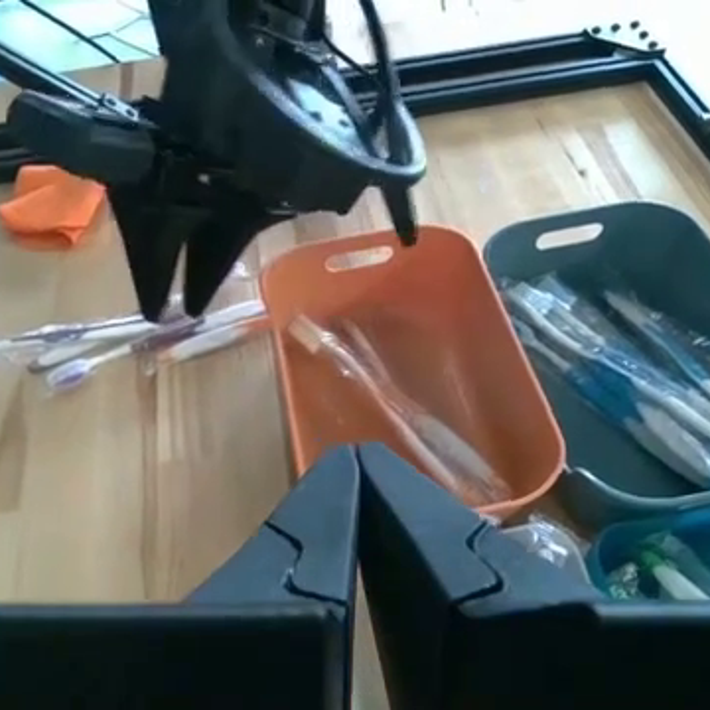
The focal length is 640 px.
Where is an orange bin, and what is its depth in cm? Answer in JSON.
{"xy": [405, 302], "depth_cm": 47.7}
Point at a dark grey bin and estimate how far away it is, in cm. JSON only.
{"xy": [651, 245], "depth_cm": 43.8}
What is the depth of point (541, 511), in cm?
35.3
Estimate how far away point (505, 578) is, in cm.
6.1
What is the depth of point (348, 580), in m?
0.062
